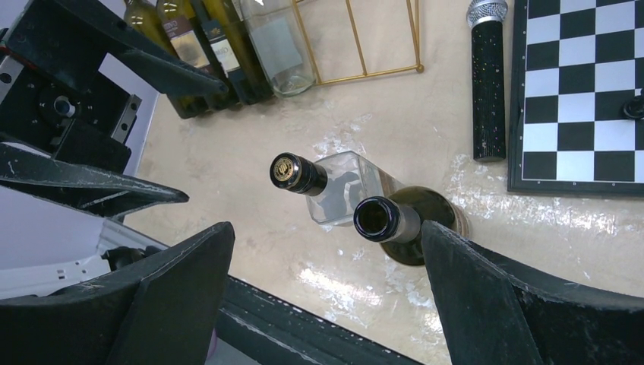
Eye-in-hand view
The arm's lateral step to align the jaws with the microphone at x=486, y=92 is 209 mm right.
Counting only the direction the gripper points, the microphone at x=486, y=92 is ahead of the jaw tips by 301 mm.
